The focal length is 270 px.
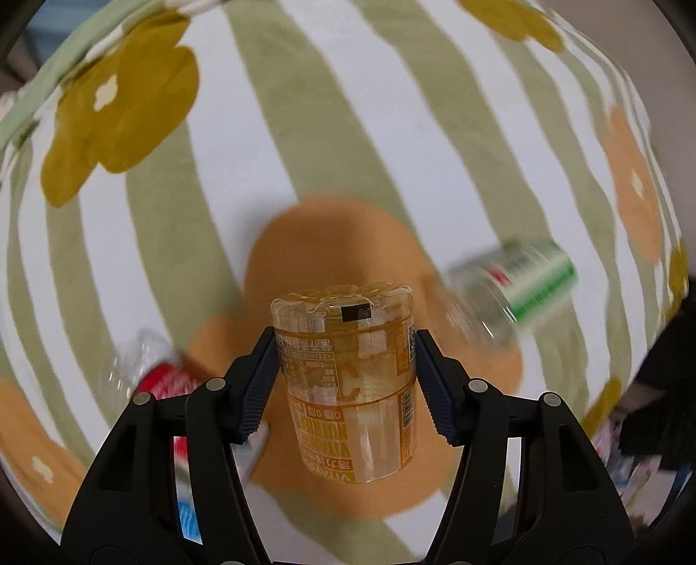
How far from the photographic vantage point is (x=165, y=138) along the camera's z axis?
177 mm

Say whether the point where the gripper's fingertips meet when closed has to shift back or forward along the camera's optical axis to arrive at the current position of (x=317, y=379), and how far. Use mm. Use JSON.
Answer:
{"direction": "back", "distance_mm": 39}

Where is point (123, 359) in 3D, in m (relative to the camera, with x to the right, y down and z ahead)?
(-0.187, 0.075, 0.158)

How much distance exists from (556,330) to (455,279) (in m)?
0.127

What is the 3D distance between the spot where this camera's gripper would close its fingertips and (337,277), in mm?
62

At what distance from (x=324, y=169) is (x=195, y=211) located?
104mm

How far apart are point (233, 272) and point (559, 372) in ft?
1.000

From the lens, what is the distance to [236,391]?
0.074m

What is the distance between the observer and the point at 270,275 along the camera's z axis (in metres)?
0.182

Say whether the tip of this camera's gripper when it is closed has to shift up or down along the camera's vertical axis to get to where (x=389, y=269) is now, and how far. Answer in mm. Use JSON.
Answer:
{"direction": "up", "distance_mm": 36}

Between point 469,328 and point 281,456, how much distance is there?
0.169 metres

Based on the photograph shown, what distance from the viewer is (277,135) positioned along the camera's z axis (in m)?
0.190

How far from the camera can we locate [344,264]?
18.6 centimetres

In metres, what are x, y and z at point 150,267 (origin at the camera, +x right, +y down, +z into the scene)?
(-0.153, -0.002, 0.169)

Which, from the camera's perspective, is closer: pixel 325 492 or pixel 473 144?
pixel 325 492

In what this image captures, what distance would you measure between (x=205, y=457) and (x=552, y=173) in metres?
0.340

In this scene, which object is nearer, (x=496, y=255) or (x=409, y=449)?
(x=409, y=449)

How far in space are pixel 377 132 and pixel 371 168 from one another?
35 millimetres

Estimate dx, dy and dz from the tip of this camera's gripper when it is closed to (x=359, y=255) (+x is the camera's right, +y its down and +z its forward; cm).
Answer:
(0.9, -4.5, 5.7)

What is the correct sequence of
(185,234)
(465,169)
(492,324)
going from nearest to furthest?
(492,324) → (185,234) → (465,169)

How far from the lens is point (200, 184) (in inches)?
7.10

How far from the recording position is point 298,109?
0.632 ft

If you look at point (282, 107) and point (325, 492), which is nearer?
point (325, 492)

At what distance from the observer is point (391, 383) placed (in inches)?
3.59

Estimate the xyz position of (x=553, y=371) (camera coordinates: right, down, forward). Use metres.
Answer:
(0.198, 0.097, 0.188)

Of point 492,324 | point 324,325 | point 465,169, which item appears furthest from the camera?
point 465,169

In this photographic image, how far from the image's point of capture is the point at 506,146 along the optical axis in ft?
0.685
